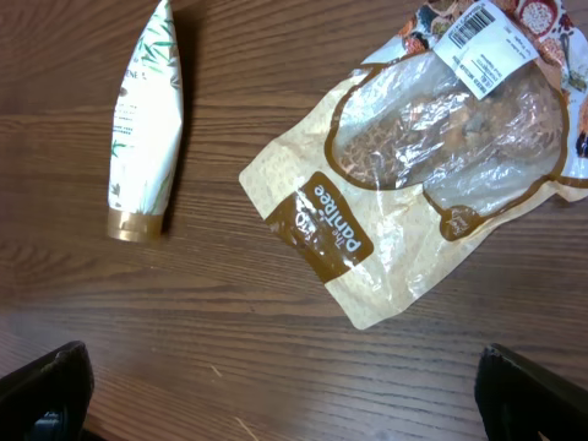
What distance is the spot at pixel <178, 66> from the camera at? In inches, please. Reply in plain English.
The distance from the camera to the spot at pixel <178, 66> is 13.1 in.
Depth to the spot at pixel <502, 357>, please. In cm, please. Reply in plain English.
The camera sees the spot at pixel <502, 357> at a depth of 8.6 cm.
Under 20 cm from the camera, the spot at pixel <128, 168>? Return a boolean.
false
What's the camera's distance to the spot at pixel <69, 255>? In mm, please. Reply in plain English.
The spot at pixel <69, 255> has a depth from the camera of 446 mm.
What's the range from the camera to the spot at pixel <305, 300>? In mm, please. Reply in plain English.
The spot at pixel <305, 300> lies at roughly 321 mm from the camera.
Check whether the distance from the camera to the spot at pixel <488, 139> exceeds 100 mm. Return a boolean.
true
